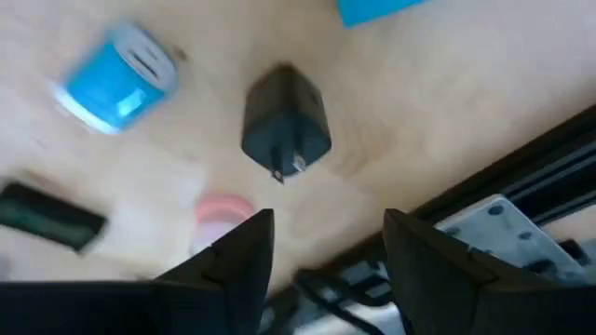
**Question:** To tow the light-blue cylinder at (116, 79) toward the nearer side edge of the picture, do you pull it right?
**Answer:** No.

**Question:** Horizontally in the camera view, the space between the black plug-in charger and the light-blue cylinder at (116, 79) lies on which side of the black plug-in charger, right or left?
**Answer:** Left.

